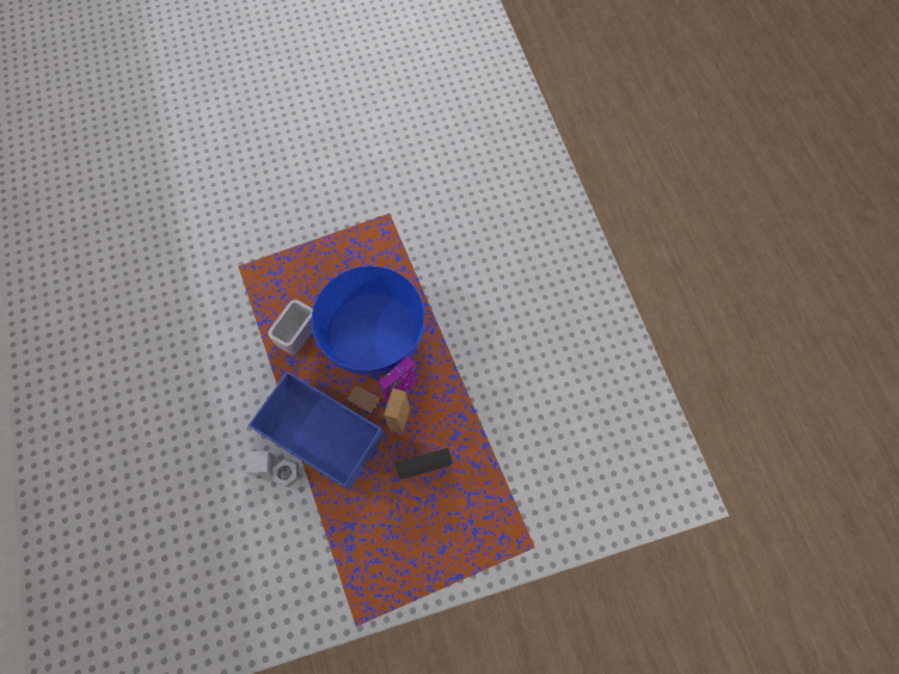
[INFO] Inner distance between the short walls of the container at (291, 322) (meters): 0.072
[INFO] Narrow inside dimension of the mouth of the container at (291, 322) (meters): 0.039
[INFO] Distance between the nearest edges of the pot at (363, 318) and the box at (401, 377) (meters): 0.012
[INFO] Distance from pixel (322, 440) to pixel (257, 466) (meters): 0.114
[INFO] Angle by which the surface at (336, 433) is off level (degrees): 0
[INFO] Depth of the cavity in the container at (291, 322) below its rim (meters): 0.040
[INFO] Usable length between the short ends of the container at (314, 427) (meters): 0.188
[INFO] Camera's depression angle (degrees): 70
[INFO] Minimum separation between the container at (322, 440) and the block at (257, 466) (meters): 0.017
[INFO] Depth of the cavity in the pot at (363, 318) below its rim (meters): 0.076
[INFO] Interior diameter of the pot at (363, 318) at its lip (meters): 0.192
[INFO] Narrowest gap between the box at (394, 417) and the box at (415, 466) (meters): 0.057
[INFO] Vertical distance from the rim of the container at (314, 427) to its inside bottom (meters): 0.050
